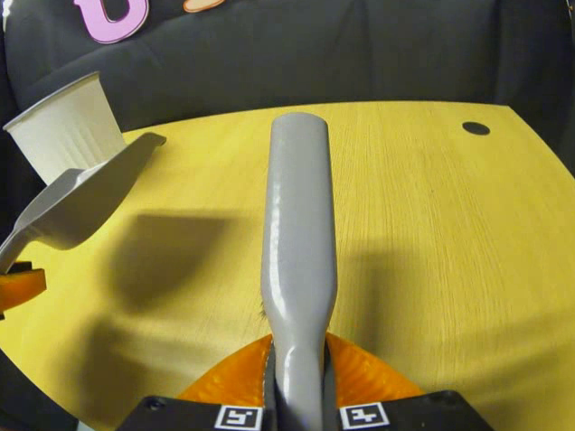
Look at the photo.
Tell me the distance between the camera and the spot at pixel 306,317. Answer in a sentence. As far as I can tell, the spot at pixel 306,317 is 3.9 in from the camera.
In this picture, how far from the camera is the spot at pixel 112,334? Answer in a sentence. In this image, the depth of the spot at pixel 112,334 is roughly 8.7 in.
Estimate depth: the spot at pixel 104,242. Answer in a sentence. The camera depth at the spot at pixel 104,242 is 12.6 in.
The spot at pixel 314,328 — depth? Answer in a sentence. In this image, the depth of the spot at pixel 314,328 is roughly 3.9 in.
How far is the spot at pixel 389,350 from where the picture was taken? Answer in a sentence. The camera is separated from the spot at pixel 389,350 by 7.1 in.
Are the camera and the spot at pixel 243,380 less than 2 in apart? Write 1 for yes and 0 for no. 0
